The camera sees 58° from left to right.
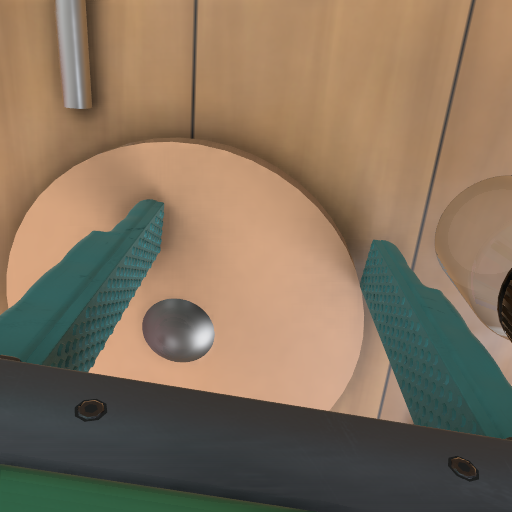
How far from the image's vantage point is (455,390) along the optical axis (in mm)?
112

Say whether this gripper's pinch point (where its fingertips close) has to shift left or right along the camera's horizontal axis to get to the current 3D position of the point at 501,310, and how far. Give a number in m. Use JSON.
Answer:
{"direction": "right", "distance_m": 0.079}

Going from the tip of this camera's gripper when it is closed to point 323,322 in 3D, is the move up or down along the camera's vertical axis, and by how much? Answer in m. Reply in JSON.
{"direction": "down", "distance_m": 0.037}

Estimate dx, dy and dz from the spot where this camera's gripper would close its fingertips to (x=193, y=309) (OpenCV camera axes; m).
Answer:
(-0.034, 0.030, 0.009)

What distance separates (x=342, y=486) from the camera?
65 mm

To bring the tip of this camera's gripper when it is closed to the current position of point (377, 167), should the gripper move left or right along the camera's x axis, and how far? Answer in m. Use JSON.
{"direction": "right", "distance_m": 0.051}

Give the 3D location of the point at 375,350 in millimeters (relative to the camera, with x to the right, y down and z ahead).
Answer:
(63, 50, 241)

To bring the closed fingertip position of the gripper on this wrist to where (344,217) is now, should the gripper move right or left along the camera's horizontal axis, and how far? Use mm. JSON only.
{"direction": "right", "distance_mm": 38}

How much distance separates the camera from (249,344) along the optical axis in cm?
22.5

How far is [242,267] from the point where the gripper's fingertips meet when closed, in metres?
0.015

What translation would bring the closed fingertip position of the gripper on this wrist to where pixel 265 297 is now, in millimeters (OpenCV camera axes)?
(0, 25, 7)

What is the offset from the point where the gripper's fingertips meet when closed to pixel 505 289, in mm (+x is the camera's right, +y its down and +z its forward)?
(78, 16, -57)

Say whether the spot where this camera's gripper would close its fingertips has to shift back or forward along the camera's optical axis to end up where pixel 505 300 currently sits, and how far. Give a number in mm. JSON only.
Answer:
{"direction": "back", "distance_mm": 60}

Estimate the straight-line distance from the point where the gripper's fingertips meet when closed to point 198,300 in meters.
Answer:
0.042

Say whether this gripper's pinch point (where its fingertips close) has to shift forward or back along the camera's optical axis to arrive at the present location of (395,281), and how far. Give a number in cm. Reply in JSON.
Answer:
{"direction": "back", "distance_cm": 4.1}

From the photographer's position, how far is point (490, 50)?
185 mm

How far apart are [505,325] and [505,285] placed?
0.013m

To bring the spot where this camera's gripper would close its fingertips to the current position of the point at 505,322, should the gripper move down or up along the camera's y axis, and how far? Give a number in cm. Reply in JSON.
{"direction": "down", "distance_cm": 2.7}
